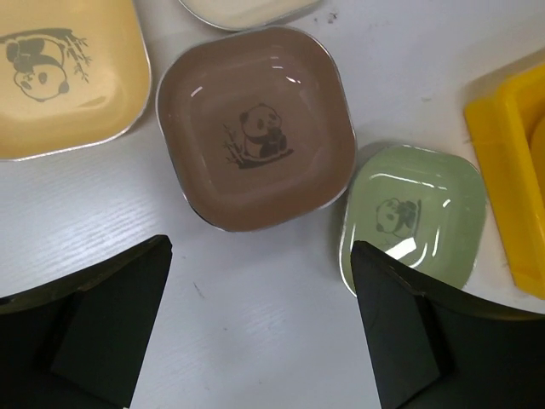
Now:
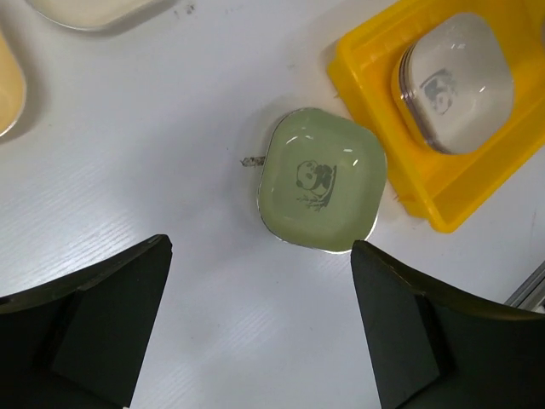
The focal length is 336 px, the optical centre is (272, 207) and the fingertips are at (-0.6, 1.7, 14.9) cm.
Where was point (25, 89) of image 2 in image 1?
[150, 83]
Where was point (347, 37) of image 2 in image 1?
[519, 79]
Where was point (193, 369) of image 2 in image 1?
out of view
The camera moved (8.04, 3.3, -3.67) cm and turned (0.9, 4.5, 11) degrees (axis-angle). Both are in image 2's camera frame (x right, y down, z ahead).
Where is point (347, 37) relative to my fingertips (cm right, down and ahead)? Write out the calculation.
In image 1: (519, 79)
Lens distortion: small
With the camera's turn undone = (519, 79) rotated by (-0.9, -4.5, -11) degrees = (453, 51)
Disparity in x = 453 - 347 = 106 px
Pixels from centre = 453 - 272 = 181 px
Depth = (focal length * move right - pixels from centre * move ahead) / disparity = (336 * 8.04 - 181 * (-3.67)) / 106 = (2701.44 - (-664.27)) / 106 = 3365.71 / 106 = 31.8 cm
Right of the camera ≈ 7.1 cm
Down from the camera ≈ -16.3 cm
Offset = (right, down, depth) - fingertips = (7.1, -16.3, 31.8) - (-0.6, 1.7, 14.9) = (7.7, -18.0, 16.9) cm
Would the fingertips close on that exact spot? no
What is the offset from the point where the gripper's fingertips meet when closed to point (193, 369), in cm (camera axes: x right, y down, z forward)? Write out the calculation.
In image 1: out of view, so can't triangulate
Estimated depth ≈ 35.3 cm
Right of the camera ≈ -8.4 cm
Down from the camera ≈ 17.2 cm
Offset = (right, down, depth) - fingertips = (-8.4, 17.2, 35.3) - (-0.6, 1.7, 14.9) = (-7.8, 15.5, 20.4) cm
Would the fingertips close on that exact spot? no
